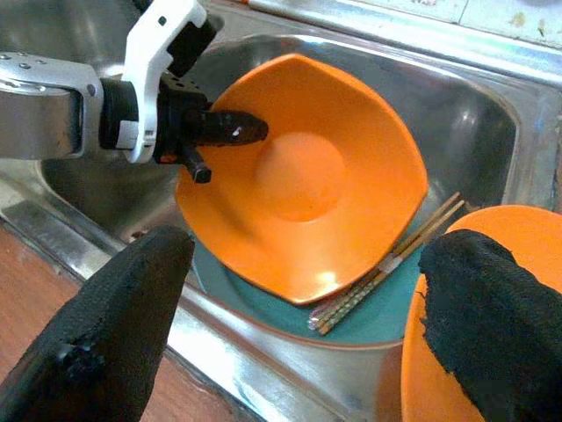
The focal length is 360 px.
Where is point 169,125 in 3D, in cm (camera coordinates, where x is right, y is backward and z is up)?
(-7.8, -24.9, 5.7)

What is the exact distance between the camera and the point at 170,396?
14.7cm

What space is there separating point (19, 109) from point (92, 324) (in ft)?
0.632

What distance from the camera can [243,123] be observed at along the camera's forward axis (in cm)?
29.2

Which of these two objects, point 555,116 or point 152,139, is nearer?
point 152,139

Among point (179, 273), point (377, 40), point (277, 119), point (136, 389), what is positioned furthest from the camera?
point (377, 40)

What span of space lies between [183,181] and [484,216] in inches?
8.85

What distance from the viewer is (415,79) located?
41.1 cm

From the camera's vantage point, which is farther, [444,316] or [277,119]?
[277,119]

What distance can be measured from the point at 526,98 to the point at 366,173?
195 millimetres

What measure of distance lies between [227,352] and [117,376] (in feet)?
0.340

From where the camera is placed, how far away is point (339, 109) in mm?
297

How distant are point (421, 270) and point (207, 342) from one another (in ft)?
0.350

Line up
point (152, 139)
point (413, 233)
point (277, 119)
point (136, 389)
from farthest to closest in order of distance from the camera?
point (413, 233) > point (277, 119) > point (152, 139) > point (136, 389)

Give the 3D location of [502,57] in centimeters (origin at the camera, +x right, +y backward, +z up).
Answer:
(25.5, -40.3, 17.0)

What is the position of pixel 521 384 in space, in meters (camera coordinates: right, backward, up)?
(0.044, -0.064, -0.032)

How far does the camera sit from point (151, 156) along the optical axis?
25.3 centimetres

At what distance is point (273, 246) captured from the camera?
0.343 meters

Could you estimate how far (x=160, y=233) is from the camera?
9.2cm

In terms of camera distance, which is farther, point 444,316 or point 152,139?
point 152,139

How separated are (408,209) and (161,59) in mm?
216

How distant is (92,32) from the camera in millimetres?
582

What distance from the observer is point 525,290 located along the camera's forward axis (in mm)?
68
